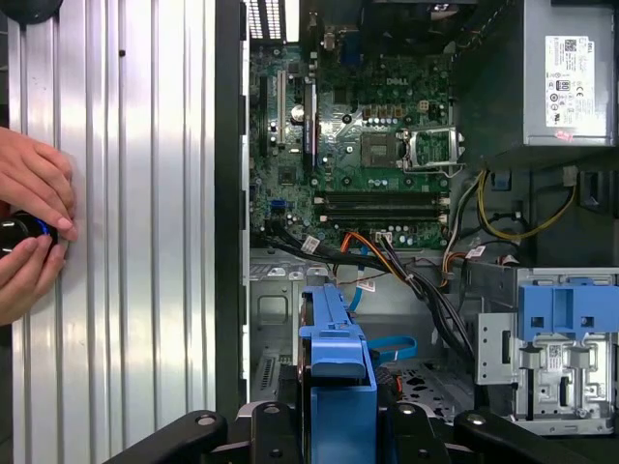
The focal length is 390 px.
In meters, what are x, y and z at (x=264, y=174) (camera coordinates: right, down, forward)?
(-0.052, -0.075, 0.458)

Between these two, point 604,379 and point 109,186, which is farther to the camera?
point 109,186

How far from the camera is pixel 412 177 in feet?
1.527

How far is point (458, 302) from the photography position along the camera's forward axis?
1.373 feet

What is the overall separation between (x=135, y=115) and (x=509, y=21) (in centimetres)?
42.0

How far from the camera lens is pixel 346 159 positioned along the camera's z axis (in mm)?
462

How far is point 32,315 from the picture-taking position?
471 millimetres

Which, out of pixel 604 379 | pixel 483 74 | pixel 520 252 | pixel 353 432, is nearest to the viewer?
pixel 353 432

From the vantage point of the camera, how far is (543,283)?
1.051 feet

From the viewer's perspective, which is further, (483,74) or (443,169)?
(443,169)

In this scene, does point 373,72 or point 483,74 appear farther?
point 373,72

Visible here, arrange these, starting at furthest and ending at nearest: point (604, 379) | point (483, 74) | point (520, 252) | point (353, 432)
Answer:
point (520, 252) → point (483, 74) → point (604, 379) → point (353, 432)

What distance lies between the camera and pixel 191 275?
47.6 cm

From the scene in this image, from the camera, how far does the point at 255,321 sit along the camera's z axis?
47.4 cm

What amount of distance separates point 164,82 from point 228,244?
0.287 metres

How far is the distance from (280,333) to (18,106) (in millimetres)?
428

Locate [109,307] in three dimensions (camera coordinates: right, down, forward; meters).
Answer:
(-0.247, 0.087, 0.474)

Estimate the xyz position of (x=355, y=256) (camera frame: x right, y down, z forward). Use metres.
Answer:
(0.050, 0.020, 0.409)

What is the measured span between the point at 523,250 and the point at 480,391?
7.66 inches

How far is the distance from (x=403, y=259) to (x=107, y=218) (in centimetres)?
37.1

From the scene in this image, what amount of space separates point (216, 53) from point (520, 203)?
0.397m

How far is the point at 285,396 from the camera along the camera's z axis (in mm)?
124

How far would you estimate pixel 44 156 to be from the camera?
1.472 ft
